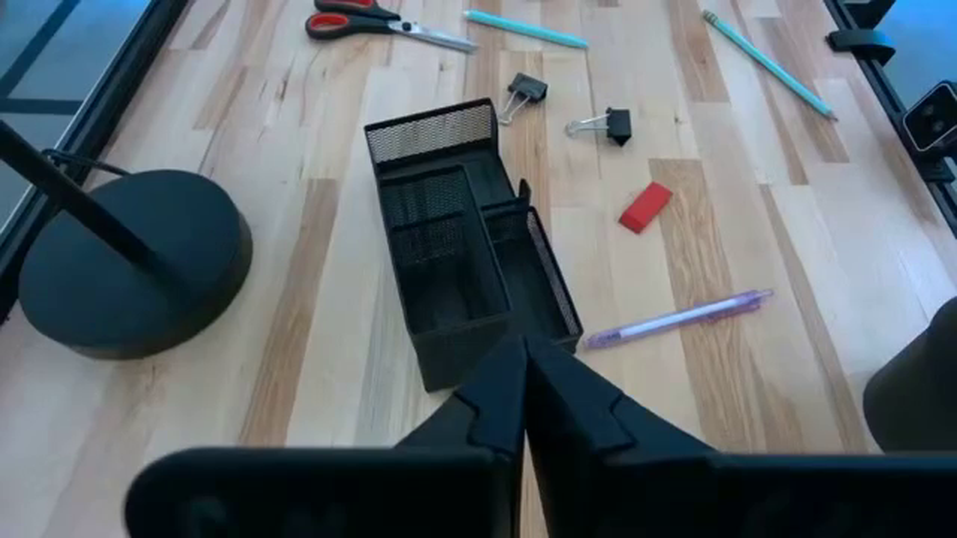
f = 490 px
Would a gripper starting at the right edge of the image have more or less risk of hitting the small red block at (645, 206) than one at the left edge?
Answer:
More.
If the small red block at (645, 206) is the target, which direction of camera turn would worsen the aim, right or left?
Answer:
Left.
